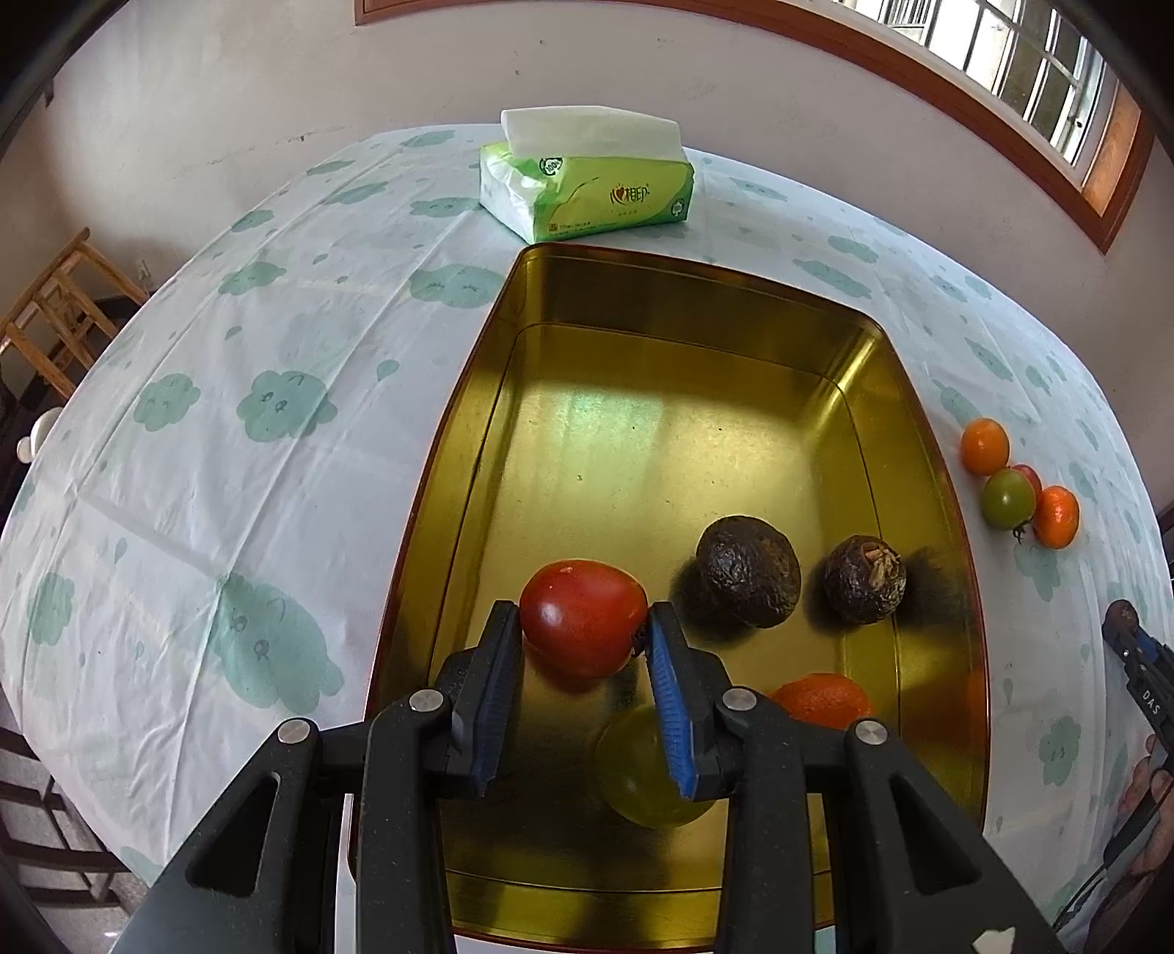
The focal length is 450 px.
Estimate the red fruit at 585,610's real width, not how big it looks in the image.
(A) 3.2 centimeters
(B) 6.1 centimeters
A
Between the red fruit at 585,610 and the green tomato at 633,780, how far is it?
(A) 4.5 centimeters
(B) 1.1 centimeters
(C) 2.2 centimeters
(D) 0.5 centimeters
A
